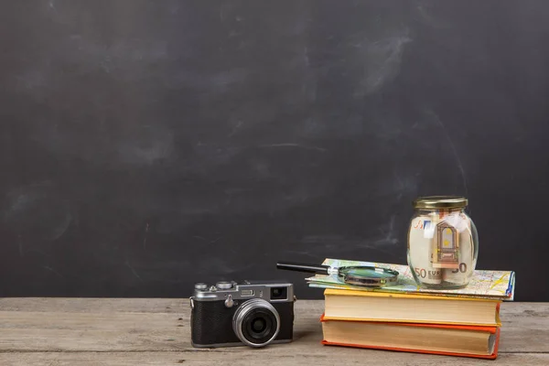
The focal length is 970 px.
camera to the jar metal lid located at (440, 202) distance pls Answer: Approx. 112.5 cm
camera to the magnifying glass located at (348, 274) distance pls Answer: Approx. 115.4 cm
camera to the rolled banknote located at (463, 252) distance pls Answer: Approx. 112.4 cm
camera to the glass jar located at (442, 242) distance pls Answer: Approx. 112.1 cm
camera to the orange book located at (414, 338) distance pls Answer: Approx. 112.8 cm
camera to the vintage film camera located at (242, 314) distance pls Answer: Approx. 113.1 cm
